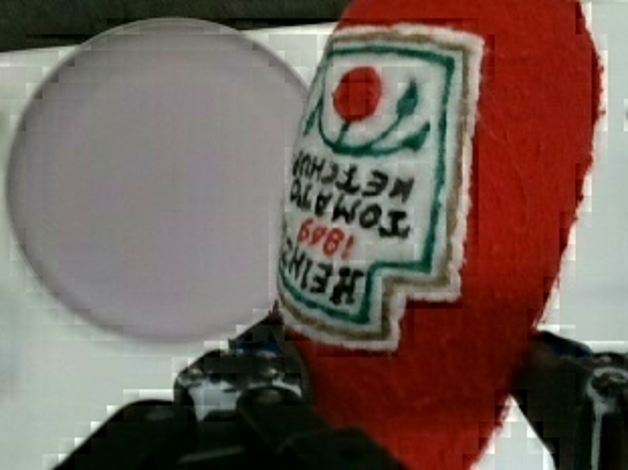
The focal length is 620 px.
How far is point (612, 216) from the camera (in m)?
0.457
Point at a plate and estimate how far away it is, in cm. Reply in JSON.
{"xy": [154, 138], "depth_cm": 46.0}
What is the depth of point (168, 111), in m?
0.458
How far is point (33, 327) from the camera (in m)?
0.487
